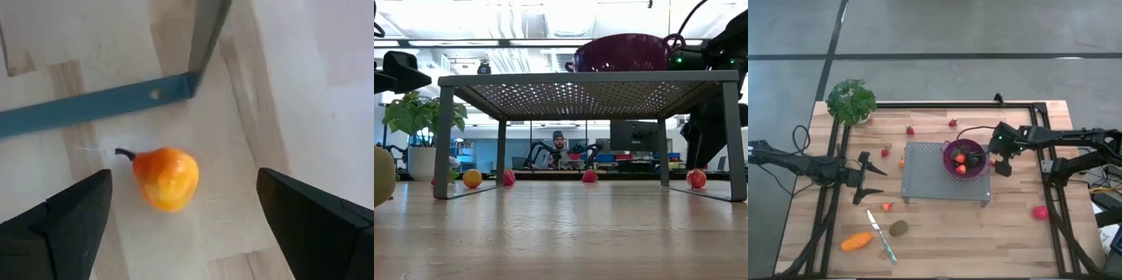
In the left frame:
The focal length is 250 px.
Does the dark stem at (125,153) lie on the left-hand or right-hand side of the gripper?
left
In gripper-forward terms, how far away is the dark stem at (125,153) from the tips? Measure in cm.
3.5
